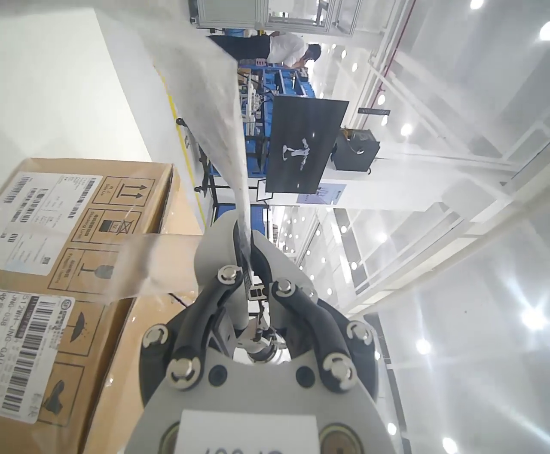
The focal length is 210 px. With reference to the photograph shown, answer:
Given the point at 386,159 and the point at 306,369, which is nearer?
the point at 306,369

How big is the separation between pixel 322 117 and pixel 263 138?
746mm

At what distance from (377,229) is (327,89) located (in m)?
4.60

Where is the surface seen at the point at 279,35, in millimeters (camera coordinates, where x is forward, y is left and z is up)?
(2705, -237, 2711)

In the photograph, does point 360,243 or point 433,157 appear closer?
point 433,157

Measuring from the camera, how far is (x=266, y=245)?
4.68 inches

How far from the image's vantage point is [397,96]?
16.829 ft

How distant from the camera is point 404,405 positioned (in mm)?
4415

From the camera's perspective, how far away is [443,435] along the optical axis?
11.556 feet

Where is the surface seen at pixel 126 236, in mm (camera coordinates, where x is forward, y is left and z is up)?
(163, 110, -5)

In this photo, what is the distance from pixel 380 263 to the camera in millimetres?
5542

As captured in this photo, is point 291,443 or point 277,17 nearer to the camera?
point 291,443

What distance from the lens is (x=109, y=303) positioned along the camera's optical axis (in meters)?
0.14

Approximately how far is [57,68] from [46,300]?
0.28 meters

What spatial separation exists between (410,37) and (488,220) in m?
4.91

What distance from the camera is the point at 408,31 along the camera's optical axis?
471.9 centimetres

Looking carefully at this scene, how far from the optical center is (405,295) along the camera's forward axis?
544.7 centimetres

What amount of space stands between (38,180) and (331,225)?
6.39m

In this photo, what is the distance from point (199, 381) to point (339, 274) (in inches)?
256.91

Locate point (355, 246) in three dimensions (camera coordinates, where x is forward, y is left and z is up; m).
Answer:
(5.969, -2.697, -0.444)

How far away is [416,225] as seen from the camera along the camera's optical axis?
16.355ft

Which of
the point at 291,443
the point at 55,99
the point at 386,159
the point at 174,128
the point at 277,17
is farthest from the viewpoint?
the point at 386,159

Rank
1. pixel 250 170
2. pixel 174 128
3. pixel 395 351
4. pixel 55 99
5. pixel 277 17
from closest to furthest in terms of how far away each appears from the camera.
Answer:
pixel 55 99 → pixel 174 128 → pixel 277 17 → pixel 250 170 → pixel 395 351
